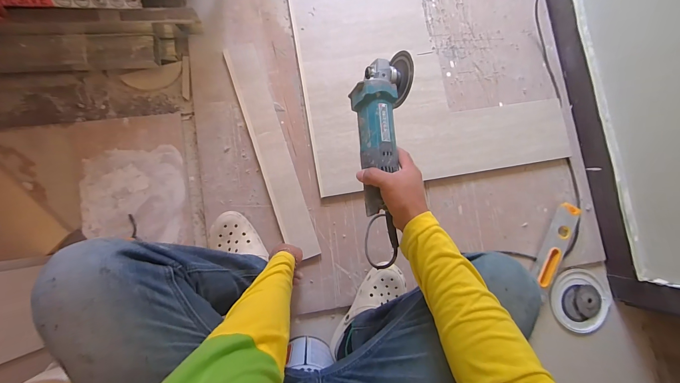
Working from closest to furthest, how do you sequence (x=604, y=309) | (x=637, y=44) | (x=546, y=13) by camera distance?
(x=637, y=44), (x=604, y=309), (x=546, y=13)

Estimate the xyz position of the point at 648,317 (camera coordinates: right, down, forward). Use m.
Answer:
(0.833, 0.339, 0.771)

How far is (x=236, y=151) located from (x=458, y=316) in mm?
638

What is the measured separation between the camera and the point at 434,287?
0.375 meters

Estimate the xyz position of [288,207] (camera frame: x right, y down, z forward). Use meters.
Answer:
(-0.132, 0.041, 0.737)

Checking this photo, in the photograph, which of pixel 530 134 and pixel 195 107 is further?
pixel 530 134

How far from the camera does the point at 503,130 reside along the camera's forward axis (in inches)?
32.34

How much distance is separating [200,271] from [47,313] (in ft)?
0.519

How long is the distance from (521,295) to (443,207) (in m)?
0.420

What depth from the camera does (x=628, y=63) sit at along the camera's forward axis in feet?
2.453

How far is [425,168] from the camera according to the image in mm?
777

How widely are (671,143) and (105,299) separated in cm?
100.5

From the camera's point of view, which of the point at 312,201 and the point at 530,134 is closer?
the point at 312,201

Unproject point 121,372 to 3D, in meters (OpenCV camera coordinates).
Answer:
(-0.229, 0.191, 0.301)

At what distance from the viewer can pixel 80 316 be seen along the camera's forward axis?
11.09 inches

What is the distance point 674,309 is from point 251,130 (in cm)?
113.5

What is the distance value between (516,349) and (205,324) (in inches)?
14.91

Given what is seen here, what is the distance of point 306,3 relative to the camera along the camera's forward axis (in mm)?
819

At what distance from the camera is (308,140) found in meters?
0.775

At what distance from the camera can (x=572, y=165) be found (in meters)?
0.848

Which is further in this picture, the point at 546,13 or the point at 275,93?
the point at 546,13

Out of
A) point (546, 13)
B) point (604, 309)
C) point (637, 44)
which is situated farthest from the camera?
point (546, 13)

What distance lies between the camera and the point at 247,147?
0.758 metres
